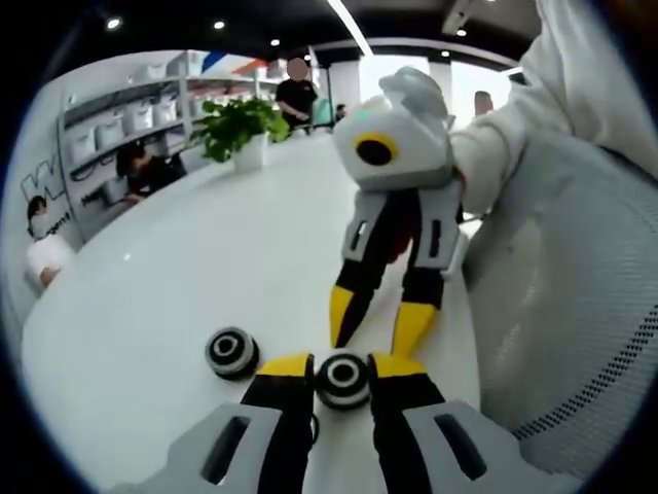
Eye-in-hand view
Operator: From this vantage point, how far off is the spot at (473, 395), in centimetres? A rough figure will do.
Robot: 11 centimetres
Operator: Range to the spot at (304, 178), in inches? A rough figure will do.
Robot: 21 inches
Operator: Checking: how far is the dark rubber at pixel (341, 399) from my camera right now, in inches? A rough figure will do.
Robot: 4 inches
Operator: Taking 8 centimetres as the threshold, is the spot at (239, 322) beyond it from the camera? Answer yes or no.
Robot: yes
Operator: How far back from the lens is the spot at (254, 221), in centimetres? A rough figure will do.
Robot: 35 centimetres
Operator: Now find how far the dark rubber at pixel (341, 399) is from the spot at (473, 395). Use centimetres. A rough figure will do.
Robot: 9 centimetres
